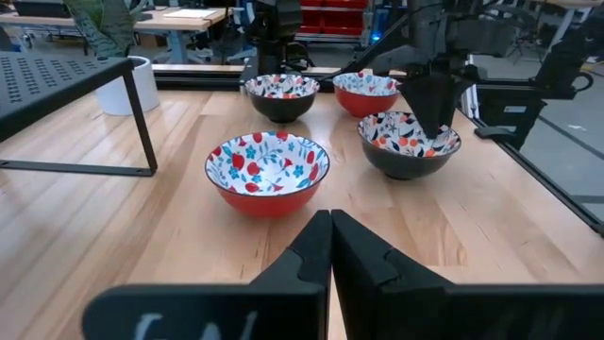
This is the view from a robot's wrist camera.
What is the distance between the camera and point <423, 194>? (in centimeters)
36.0
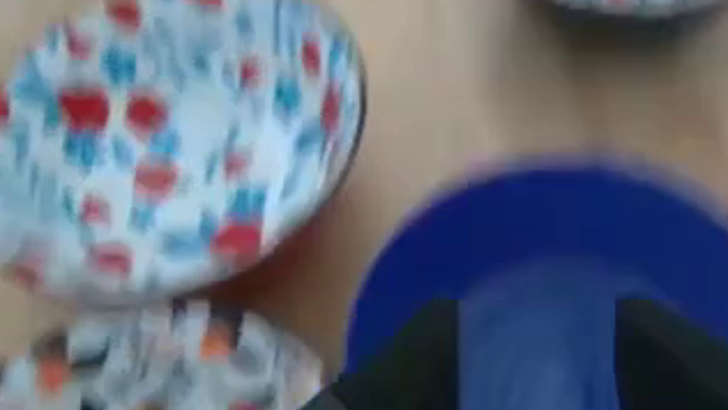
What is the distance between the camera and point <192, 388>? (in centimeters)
20.2
